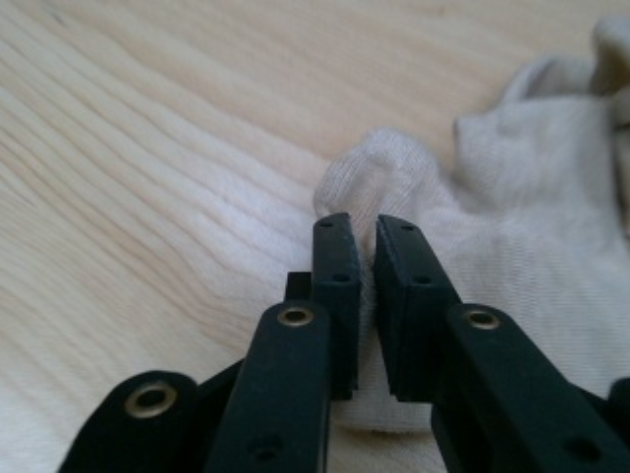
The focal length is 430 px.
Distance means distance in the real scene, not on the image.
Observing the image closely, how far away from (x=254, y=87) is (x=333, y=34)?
47 mm

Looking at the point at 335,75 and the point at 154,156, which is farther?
the point at 335,75

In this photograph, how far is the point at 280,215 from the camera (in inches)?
5.45

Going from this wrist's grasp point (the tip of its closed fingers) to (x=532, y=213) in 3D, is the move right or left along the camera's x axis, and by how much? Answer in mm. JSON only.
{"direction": "right", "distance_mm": 52}

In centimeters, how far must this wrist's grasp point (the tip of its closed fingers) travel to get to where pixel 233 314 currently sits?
4.0

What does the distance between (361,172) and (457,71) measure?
0.09 meters

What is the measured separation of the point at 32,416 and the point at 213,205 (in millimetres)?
73

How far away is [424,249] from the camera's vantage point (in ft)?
0.29

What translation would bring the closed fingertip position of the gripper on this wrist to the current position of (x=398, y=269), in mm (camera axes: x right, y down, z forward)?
(4, 0, -30)

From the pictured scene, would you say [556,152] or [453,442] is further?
[556,152]

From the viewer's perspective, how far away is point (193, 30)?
0.18 metres

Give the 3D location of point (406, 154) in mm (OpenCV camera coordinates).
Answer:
(28, -25, 129)

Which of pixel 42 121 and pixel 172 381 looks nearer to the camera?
pixel 172 381

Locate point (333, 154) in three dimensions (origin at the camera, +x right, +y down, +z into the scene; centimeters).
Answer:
(0.7, -2.9, 15.2)

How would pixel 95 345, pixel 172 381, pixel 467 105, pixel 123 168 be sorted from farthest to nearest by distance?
pixel 467 105 > pixel 123 168 > pixel 95 345 > pixel 172 381

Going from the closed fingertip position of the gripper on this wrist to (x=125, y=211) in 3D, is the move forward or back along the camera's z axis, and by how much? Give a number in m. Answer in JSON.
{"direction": "forward", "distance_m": 0.023}

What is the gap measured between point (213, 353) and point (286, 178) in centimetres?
6.2

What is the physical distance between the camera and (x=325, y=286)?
7.7 cm

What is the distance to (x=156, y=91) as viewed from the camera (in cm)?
16.1

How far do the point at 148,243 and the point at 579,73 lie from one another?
0.17 m

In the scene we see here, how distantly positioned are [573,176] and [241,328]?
111mm

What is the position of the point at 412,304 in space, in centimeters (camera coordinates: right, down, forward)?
(1.7, 1.2, 7.5)

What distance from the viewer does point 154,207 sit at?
0.448 ft

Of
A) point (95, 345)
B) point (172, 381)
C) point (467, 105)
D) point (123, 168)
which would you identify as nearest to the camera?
point (172, 381)

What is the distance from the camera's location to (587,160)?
132 millimetres

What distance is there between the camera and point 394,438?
0.09 meters

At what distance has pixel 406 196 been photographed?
0.401 ft
